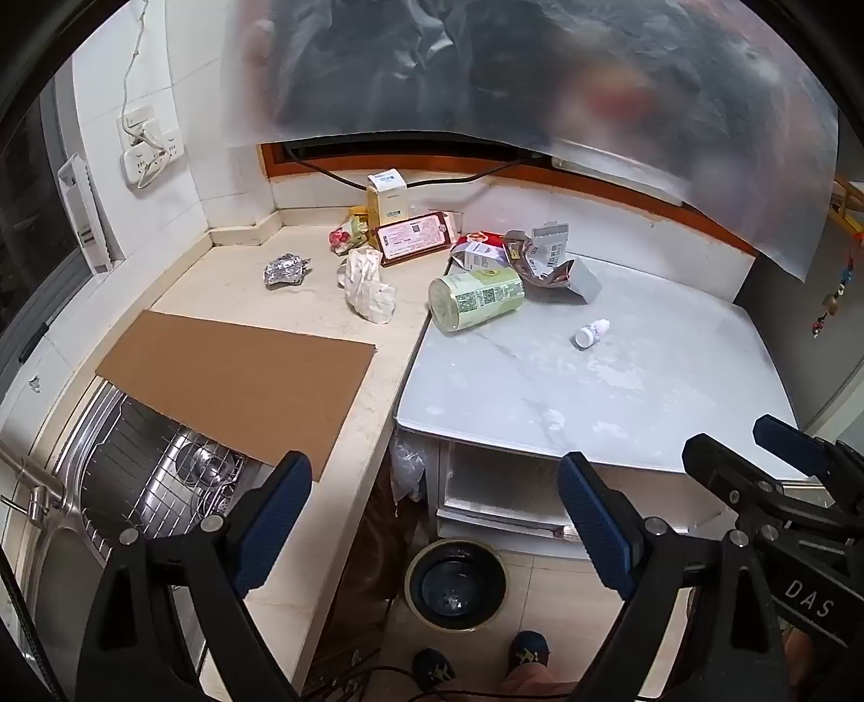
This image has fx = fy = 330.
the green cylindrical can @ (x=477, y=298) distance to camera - 36 centimeters.
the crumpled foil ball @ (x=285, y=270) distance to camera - 45 centimeters.
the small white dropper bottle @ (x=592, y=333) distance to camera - 36 centimeters.
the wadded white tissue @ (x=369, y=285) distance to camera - 38 centimeters.
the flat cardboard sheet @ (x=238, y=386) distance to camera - 34 centimeters.
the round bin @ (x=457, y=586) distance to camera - 77 centimeters.
